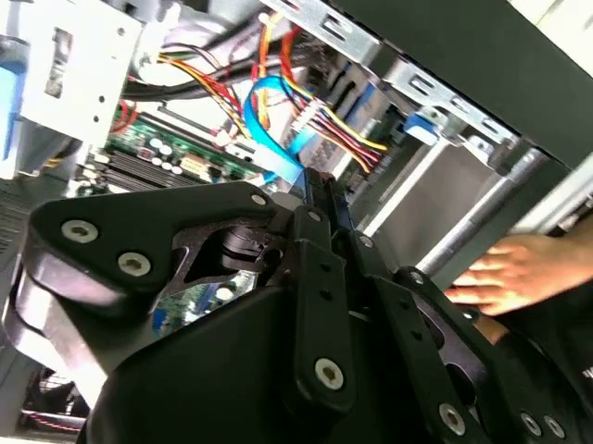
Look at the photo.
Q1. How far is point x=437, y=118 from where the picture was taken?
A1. around 18.3 centimeters

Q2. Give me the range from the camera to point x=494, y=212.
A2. around 20.8 centimeters

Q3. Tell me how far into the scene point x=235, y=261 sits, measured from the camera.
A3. around 11.0 centimeters

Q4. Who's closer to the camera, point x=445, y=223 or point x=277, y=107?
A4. point x=445, y=223

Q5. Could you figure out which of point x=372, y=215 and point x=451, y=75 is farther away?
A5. point x=372, y=215

